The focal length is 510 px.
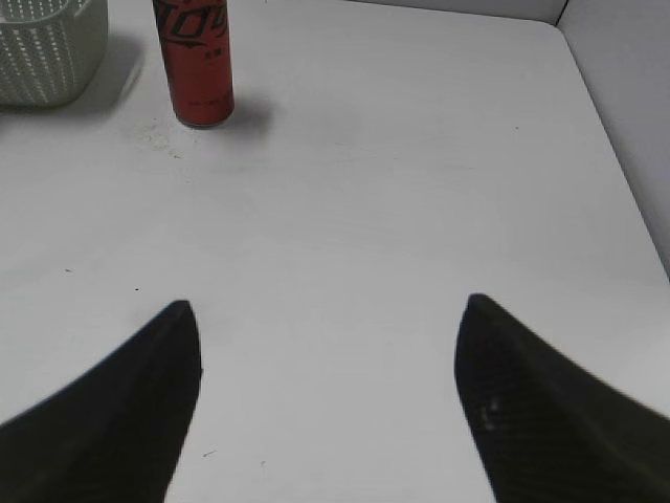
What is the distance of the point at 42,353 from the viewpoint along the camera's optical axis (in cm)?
32.6

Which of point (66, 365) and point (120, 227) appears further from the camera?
point (120, 227)

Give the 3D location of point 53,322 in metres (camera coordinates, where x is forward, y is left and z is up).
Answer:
(0.339, 0.186, -0.059)

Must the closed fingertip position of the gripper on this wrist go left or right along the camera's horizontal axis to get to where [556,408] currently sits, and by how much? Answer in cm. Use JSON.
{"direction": "right", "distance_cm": 3.3}

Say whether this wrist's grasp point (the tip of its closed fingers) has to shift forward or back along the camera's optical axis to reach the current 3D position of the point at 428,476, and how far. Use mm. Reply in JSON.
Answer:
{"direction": "forward", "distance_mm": 179}

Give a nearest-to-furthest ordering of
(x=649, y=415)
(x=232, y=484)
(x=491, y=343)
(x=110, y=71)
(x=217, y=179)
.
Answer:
(x=649, y=415), (x=491, y=343), (x=232, y=484), (x=217, y=179), (x=110, y=71)

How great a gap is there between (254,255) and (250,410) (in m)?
0.115

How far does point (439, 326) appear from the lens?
0.361 metres

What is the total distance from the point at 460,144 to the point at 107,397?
443mm

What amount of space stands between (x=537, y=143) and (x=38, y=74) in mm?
443

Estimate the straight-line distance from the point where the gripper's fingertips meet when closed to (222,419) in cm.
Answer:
21.8

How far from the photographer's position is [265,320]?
0.353m

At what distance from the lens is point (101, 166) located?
0.426 m

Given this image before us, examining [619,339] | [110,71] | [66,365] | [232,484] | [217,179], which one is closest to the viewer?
[232,484]

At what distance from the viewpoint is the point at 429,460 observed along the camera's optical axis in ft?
1.002

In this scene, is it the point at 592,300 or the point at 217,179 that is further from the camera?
the point at 217,179

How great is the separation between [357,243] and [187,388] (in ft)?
0.967

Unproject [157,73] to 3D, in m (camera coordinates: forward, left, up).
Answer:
(0.507, 0.176, 0.155)

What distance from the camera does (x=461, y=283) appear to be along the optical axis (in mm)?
385

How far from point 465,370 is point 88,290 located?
0.312m

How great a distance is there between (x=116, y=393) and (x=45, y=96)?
447 millimetres

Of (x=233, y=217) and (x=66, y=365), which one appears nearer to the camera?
(x=66, y=365)

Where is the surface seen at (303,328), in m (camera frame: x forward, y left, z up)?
(0.351, 0.023, -0.066)

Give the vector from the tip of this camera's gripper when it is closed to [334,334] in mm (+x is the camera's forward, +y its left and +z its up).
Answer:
(229, 1, -44)

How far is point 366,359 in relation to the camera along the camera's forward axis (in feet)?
1.119

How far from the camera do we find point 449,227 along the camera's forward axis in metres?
0.417

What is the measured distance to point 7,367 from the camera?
0.318 metres
